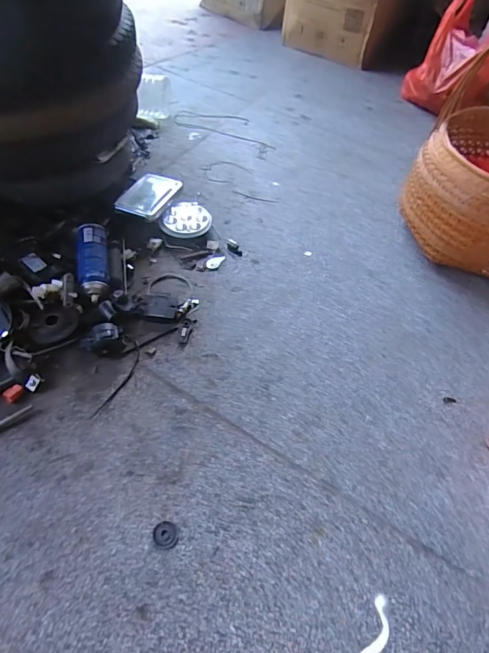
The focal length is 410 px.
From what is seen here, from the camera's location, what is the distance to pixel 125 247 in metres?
1.013

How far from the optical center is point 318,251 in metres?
1.086

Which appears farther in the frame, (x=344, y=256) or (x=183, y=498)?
(x=344, y=256)

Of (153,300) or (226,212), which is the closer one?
(153,300)

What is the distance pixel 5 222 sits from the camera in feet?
3.308

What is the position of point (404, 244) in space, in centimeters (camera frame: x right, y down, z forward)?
(43.0, -22.0, 111.1)

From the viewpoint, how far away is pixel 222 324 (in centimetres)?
92.4

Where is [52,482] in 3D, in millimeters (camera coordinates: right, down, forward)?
(-330, 268, 710)

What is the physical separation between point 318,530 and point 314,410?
21.8 centimetres

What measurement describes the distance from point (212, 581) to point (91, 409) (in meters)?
0.367

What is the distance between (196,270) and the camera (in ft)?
3.326

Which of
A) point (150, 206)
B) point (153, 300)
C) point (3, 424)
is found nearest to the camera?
point (3, 424)

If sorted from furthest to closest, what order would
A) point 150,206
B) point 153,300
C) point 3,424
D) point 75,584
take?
point 150,206
point 153,300
point 3,424
point 75,584

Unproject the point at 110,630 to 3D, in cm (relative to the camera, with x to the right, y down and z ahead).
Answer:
(-19.3, 44.0, 59.8)

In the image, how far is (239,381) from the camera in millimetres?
847

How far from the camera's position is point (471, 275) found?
1068mm

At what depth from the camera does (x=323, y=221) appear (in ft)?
3.787

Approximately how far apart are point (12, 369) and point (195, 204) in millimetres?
606

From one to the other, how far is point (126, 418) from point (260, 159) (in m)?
0.923

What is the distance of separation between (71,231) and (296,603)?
872 millimetres

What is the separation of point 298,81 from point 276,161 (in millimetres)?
566

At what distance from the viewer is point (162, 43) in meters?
1.732

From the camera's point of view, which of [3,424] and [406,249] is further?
[406,249]
